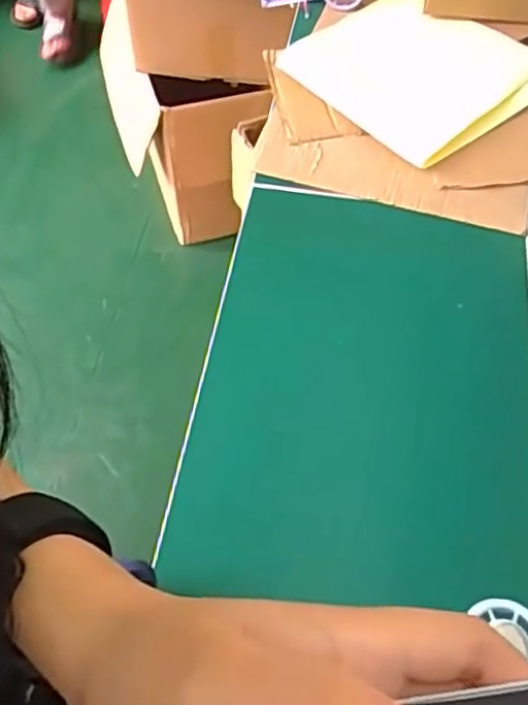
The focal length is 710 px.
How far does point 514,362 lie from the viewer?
0.678 meters

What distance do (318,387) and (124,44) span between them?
956 mm

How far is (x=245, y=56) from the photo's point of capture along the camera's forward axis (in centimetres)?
129.6

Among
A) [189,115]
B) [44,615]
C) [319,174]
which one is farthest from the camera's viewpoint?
[189,115]

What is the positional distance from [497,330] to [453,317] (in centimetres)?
4.3

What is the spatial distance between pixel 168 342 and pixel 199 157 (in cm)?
37.7

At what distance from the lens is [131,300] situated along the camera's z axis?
1.500m

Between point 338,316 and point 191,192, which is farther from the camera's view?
point 191,192

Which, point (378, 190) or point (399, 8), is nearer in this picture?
point (378, 190)

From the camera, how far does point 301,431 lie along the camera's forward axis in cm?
72.9

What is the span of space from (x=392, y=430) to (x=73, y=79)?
4.872ft

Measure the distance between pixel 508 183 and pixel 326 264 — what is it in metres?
0.227

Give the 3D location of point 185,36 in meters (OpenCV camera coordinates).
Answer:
(-0.154, -0.612, 1.319)

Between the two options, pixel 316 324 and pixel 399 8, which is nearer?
pixel 316 324

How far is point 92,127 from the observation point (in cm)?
177.9

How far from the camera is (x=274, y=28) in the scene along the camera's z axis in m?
1.262

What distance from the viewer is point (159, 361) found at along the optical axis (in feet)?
4.772

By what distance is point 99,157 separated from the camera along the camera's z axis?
1.795 m

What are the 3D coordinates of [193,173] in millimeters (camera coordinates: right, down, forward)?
(-139, -350, 1362)

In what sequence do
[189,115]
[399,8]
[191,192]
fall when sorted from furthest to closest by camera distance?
1. [191,192]
2. [189,115]
3. [399,8]

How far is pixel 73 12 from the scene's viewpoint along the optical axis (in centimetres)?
189.9

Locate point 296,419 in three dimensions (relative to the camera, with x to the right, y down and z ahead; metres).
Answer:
(0.033, 0.066, 0.730)

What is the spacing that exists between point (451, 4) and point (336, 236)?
401 millimetres
